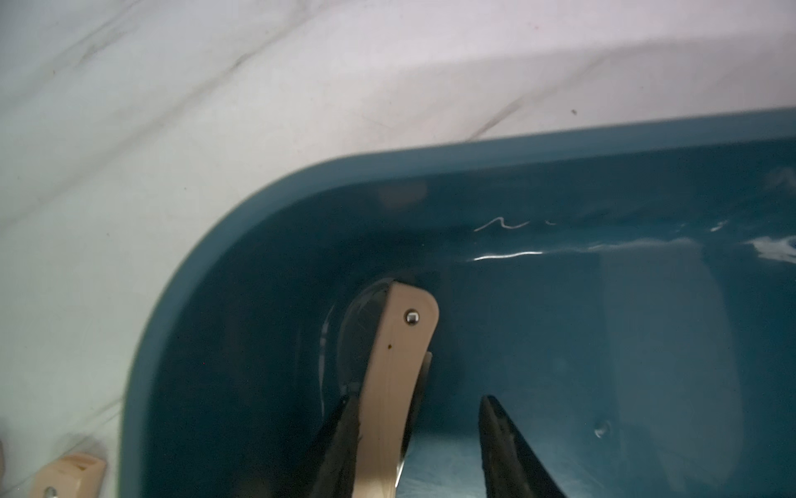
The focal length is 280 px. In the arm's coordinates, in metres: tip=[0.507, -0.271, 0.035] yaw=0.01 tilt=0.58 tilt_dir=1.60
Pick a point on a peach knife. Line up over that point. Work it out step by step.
Peach knife: at (401, 345)
Going straight down, the gripper lands at: (412, 408)
Offset right in the image ≈ -0.004 m
Offset up in the image ≈ 0.020 m
Image right, in the arm's axes = (cos(yaw), sin(yaw)) = (cos(0.01), sin(0.01)) = (1.000, 0.010)
Image up, in the arm's axes = (-sin(yaw), cos(yaw)) = (-0.010, 1.000)
Move = offset right · image right + offset up · image up = -0.004 · (1.000, 0.010) + 0.020 · (-0.010, 1.000) = (-0.004, 0.020) m
New position = tip + move = (0.507, -0.271) + (-0.004, 0.020) = (0.503, -0.251) m
Length of the move = √((-0.004)² + 0.020²) = 0.02040 m
Lined up before the move (within 0.02 m)? 0.02040 ≥ 0.02, so no
